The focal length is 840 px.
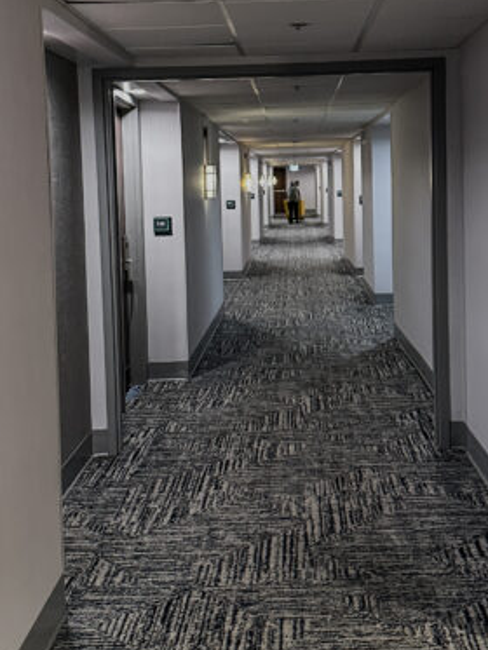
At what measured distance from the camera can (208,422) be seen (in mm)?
5113

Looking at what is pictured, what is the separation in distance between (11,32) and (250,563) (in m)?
2.06

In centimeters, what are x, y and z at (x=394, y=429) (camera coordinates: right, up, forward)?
(87, -59, 484)

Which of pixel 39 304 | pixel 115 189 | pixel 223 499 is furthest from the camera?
pixel 115 189

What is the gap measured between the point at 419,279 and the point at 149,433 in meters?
2.35

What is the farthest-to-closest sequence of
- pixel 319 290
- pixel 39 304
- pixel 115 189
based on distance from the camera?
pixel 319 290 > pixel 115 189 > pixel 39 304

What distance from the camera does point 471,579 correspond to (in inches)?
119

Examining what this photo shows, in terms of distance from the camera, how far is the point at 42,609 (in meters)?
2.68

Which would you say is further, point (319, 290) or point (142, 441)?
point (319, 290)

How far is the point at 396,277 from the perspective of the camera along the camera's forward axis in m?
7.30

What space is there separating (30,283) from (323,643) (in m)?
1.43

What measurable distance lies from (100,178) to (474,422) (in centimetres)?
228

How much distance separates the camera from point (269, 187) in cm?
2345

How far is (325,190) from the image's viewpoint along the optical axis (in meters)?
23.9

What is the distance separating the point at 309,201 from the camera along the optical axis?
31506 millimetres

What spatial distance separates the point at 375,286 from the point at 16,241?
288 inches

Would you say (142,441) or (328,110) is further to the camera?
(328,110)

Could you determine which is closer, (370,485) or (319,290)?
(370,485)

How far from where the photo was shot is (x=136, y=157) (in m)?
5.88

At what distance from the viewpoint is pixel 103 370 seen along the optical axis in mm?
4455

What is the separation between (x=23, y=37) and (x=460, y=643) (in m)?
2.29

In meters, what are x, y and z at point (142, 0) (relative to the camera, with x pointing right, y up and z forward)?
(-0.37, 1.18, 2.95)

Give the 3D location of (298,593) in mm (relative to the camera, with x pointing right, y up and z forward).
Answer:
(193, -919, 2997)
